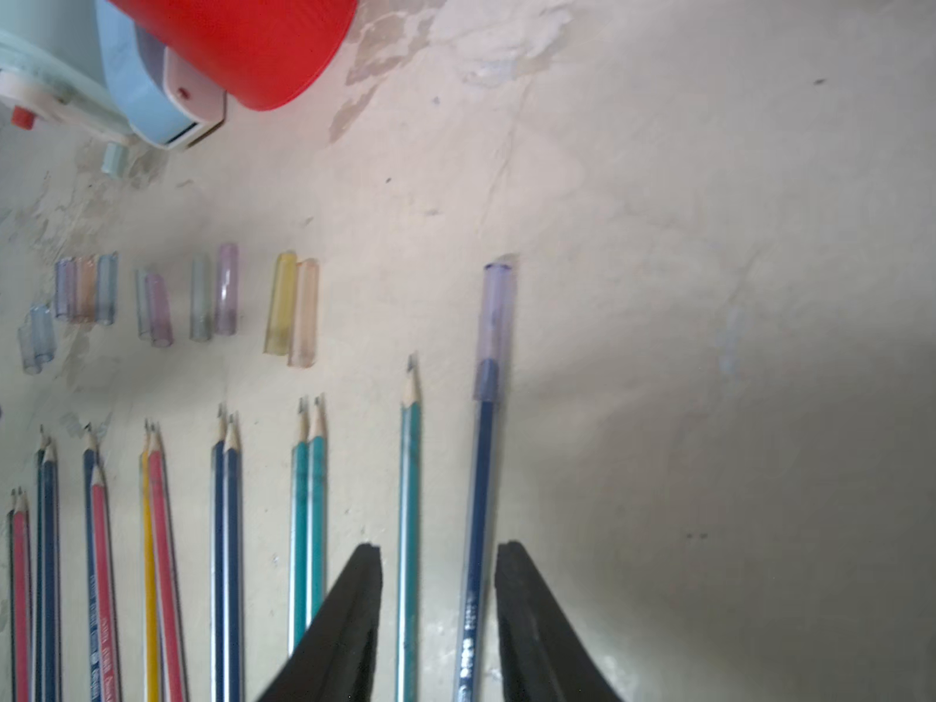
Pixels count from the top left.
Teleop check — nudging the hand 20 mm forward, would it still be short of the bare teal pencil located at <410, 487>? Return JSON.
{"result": true}
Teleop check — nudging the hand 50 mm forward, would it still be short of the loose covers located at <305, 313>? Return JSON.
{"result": true}
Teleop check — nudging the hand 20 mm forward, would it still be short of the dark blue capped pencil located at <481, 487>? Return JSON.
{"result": true}
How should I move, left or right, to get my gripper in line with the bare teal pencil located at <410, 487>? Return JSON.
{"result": "left"}
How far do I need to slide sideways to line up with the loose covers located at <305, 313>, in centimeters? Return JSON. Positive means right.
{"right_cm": -6.6}
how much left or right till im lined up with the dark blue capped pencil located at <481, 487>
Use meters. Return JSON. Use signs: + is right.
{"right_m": 0.015}
